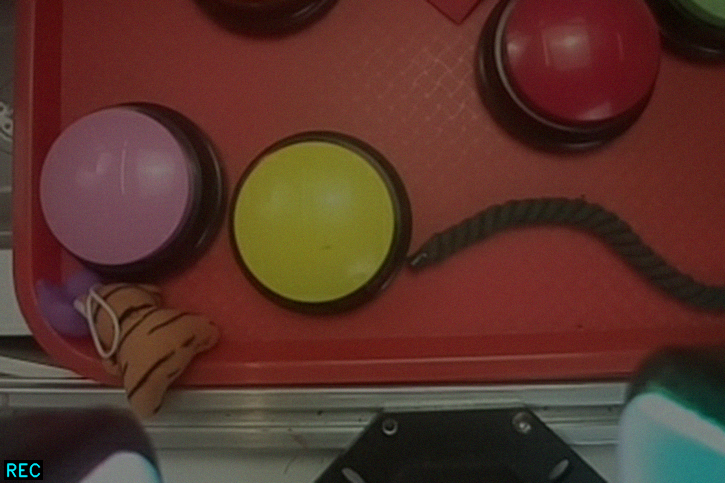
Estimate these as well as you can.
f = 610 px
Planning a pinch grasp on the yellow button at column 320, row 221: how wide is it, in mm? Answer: 82 mm
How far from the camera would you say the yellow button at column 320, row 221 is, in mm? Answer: 264 mm
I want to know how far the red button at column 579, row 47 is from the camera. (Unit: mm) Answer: 271 mm
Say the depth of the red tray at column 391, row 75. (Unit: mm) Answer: 303 mm
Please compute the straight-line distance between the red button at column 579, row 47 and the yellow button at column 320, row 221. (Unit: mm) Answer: 139 mm
